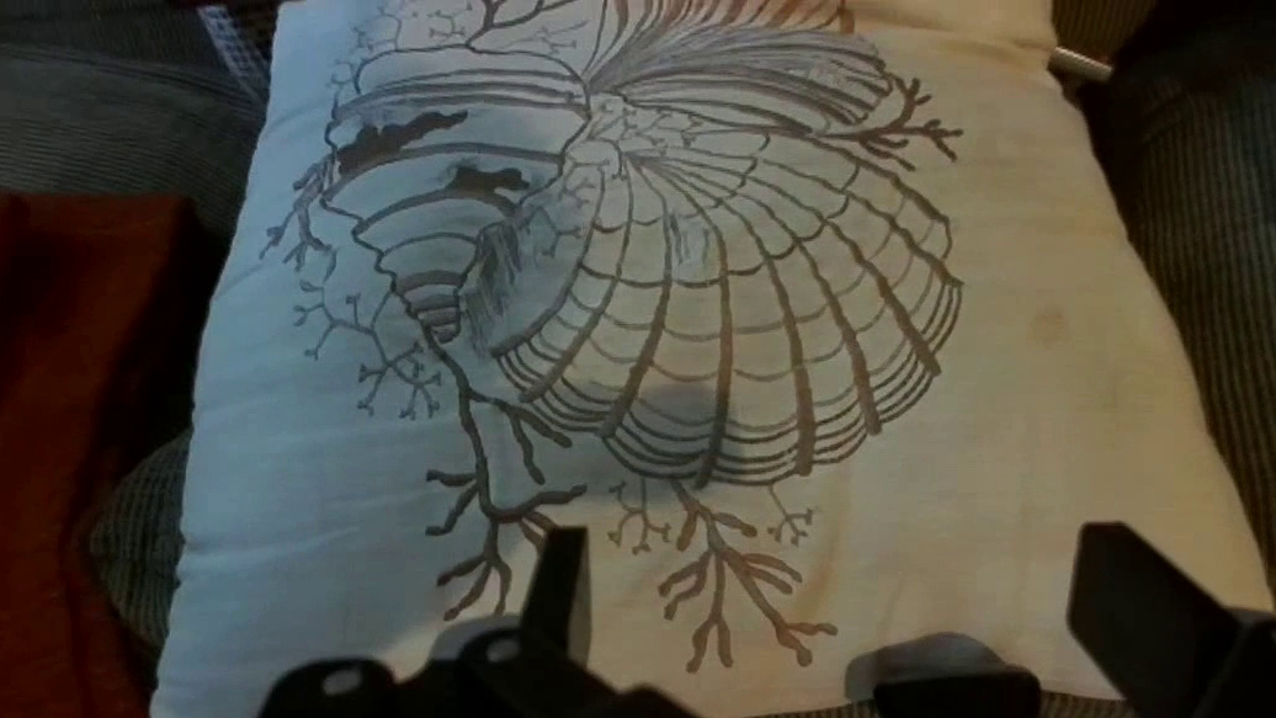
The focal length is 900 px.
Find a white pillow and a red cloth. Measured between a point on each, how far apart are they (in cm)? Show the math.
White pillow: pixel (686, 287), depth: about 32.6 cm
Red cloth: pixel (40, 299), depth: about 50.3 cm
Difference in the image plane: about 35.7 cm
Depth difference = 50.3 - 32.6 = 17.7 cm
Straight-line distance = sqrt(difference in the image plane^2 + depth difference^2) = sqrt(35.7^2 + 17.7^2) = 39.8 cm
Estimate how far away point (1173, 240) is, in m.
0.545
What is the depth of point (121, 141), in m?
0.625
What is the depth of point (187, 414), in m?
0.500
